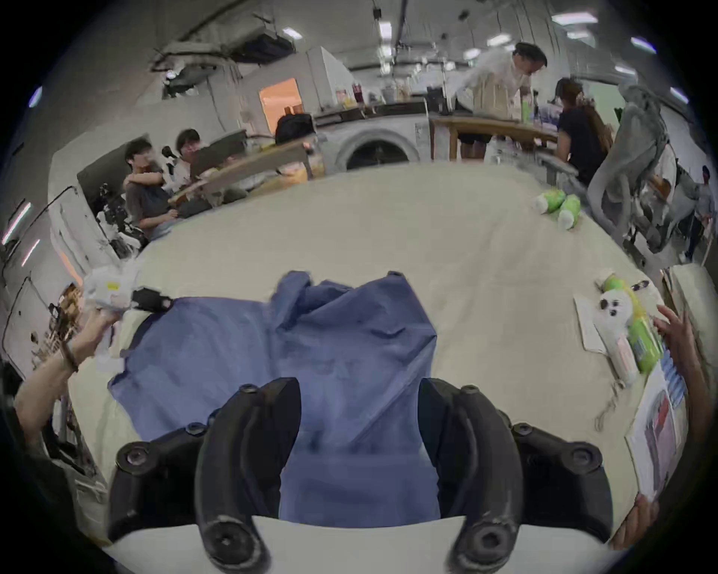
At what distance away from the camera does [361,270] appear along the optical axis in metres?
0.308

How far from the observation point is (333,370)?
202mm

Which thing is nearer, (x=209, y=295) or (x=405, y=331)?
(x=405, y=331)

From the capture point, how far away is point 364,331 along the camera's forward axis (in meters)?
0.225

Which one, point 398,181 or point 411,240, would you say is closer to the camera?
point 411,240

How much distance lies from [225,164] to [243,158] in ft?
0.418

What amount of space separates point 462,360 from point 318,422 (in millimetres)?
148

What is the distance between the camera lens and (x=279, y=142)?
885mm

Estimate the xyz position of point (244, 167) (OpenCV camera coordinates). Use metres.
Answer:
(-0.600, -0.626, 0.897)

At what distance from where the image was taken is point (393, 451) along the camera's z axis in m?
0.142

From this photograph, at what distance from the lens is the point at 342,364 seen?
0.672 feet

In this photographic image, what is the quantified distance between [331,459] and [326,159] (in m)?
1.209

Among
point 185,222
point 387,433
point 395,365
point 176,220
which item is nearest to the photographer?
point 387,433

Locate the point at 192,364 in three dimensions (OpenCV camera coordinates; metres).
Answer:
(-0.237, 0.109, 0.229)

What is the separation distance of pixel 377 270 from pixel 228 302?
24.4 cm

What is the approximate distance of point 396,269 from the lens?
0.970ft

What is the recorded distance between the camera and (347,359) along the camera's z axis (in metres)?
0.208

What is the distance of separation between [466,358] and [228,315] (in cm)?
31.9

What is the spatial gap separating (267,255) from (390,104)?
951mm

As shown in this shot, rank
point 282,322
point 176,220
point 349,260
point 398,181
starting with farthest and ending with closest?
1. point 176,220
2. point 398,181
3. point 349,260
4. point 282,322

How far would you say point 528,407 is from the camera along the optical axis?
0.445 feet

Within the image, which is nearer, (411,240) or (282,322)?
(282,322)

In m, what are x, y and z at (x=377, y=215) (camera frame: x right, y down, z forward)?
(0.038, -0.149, 0.422)
